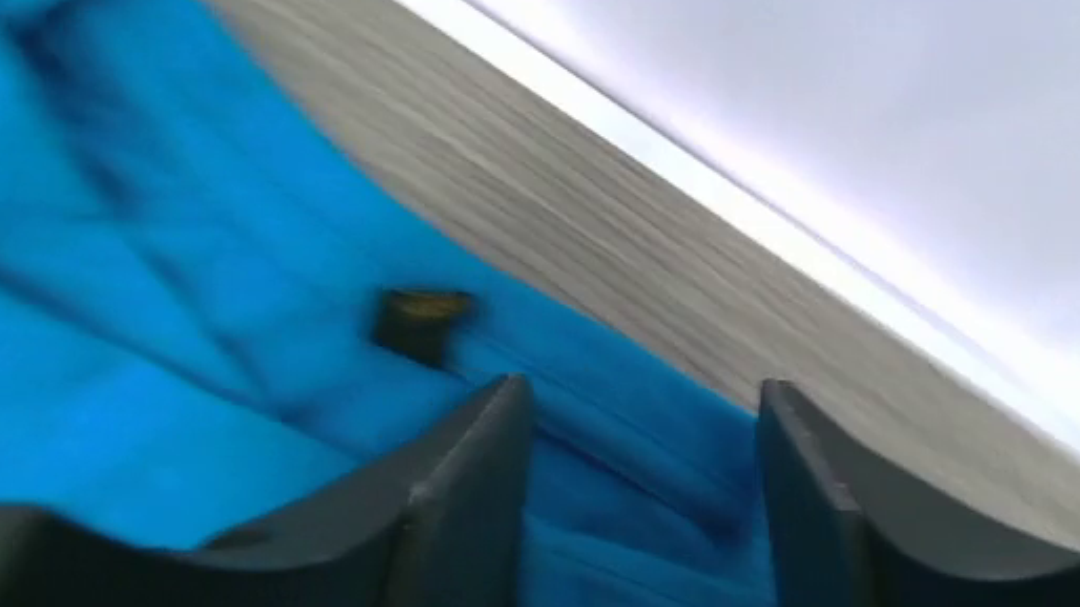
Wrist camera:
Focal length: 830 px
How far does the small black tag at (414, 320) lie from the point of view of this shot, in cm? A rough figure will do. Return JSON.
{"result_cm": 15}

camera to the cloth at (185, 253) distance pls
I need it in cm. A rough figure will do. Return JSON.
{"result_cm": 14}

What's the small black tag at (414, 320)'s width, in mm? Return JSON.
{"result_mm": 13}

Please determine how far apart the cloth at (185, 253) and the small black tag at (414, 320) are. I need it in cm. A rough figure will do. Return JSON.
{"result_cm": 4}

